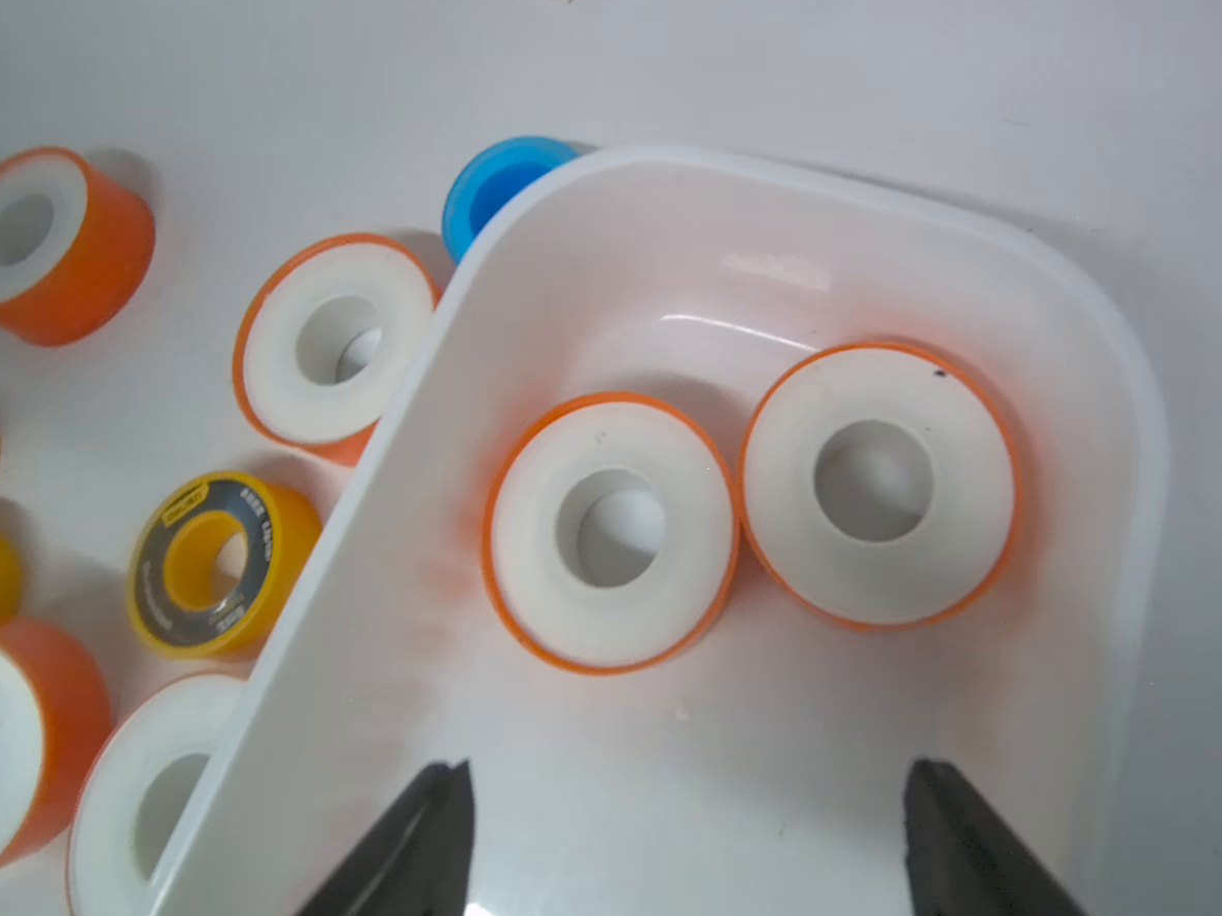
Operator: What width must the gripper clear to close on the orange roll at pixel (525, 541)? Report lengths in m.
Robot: 0.070m
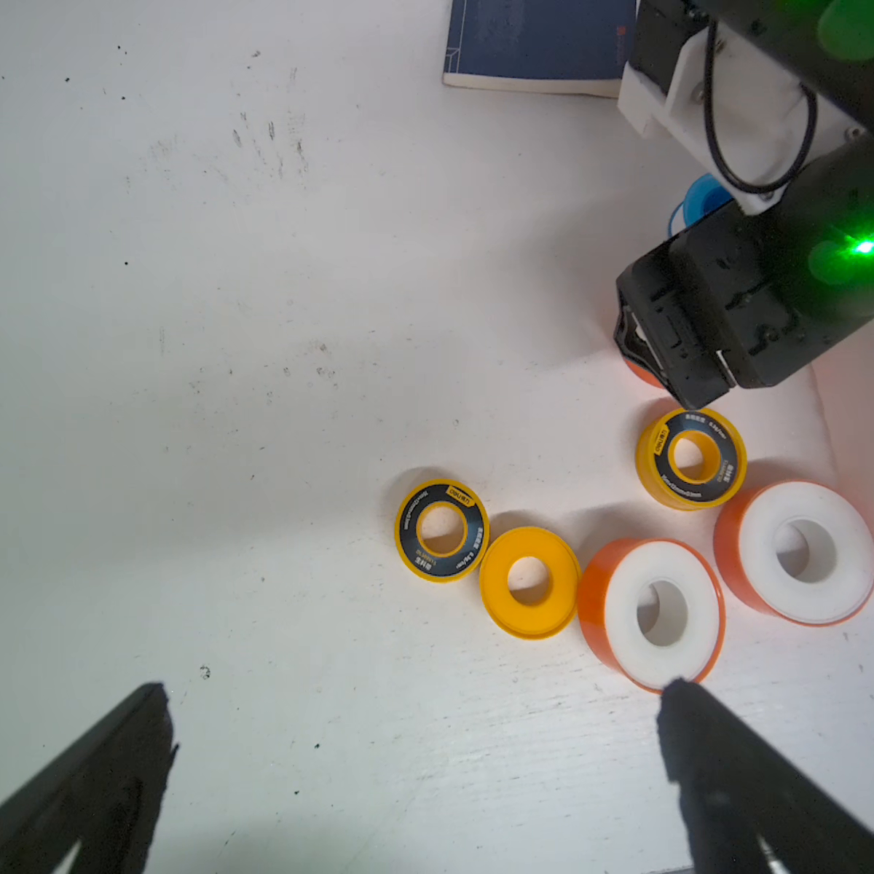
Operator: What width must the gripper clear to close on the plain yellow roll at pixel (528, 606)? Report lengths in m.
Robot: 0.054m
